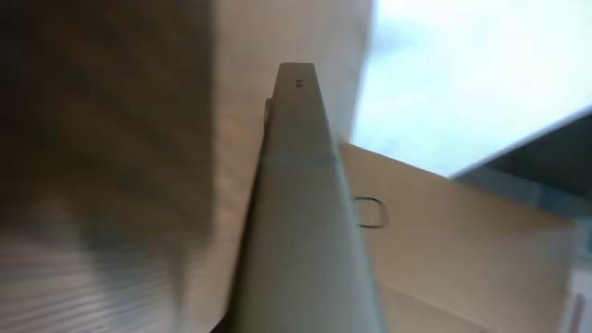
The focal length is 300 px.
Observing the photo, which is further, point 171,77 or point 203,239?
point 203,239

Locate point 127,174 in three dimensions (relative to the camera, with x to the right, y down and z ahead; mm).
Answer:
(-53, 2, 93)

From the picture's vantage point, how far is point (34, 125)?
0.06m

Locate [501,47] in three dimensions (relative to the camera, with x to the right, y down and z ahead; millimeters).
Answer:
(279, -164, 409)

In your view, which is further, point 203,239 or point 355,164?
point 355,164

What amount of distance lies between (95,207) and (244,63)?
8.4 centimetres

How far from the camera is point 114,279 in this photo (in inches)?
4.19

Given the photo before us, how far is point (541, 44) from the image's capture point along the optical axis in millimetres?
379

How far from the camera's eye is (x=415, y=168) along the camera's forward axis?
106.0cm

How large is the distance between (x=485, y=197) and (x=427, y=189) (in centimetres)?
18.5

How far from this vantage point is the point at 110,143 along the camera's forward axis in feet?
0.27

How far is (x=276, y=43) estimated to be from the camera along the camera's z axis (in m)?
0.16

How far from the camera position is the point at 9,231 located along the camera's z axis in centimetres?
6.6

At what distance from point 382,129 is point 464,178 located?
39.1 centimetres

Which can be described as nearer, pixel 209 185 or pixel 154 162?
pixel 154 162

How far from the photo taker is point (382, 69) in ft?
1.91

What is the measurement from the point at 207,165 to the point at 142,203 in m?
0.04
